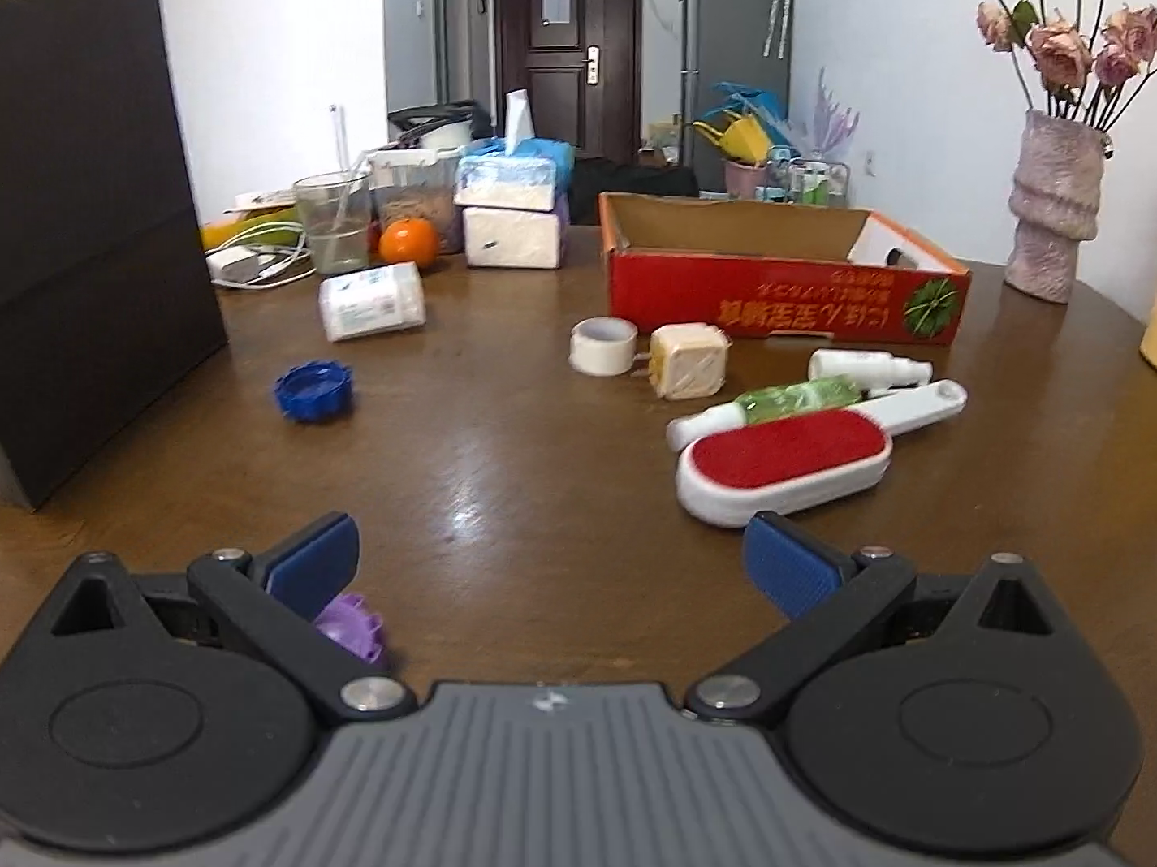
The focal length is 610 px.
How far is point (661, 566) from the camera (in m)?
0.268
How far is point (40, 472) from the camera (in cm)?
27.8
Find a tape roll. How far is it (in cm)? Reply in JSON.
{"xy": [603, 344], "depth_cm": 41.9}
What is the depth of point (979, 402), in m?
0.384
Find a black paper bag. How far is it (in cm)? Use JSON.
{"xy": [62, 300], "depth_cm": 29.8}
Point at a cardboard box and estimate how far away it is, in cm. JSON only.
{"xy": [748, 267], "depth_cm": 44.7}
